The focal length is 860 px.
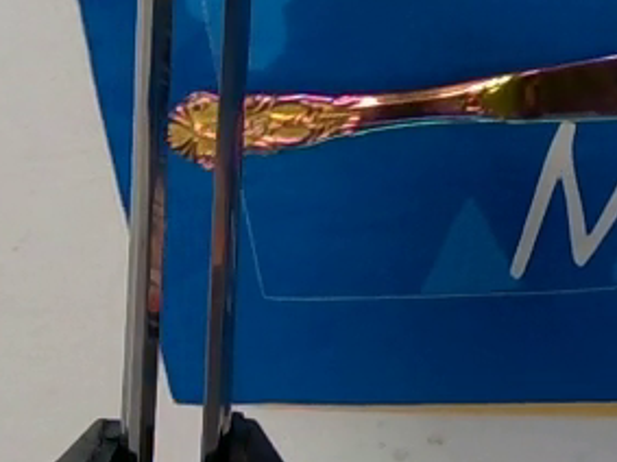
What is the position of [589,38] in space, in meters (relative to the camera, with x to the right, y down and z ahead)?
(0.077, -0.053, 0.255)

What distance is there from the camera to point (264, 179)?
29.2 centimetres

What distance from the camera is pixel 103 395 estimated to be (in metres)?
0.34

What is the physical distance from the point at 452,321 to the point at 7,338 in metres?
0.18

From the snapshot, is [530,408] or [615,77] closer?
[615,77]

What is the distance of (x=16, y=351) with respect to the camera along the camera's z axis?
0.35 meters

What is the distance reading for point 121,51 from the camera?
28.6 centimetres

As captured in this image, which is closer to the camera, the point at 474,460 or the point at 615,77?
the point at 615,77

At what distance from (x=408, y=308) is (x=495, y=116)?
7.0 centimetres

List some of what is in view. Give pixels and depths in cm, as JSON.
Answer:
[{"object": "gold-handled iridescent spoon", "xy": [561, 83], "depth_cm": 26.1}]

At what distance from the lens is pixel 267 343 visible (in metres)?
0.32

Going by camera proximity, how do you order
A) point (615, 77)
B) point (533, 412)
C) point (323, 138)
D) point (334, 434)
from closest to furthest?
1. point (615, 77)
2. point (323, 138)
3. point (533, 412)
4. point (334, 434)

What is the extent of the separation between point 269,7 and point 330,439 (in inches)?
6.27

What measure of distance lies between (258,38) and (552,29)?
0.09 m

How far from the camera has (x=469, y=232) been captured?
28.3 cm

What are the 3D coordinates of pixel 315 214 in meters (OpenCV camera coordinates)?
(0.002, -0.005, 0.293)

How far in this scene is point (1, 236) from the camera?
12.89 inches

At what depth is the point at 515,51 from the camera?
261 millimetres
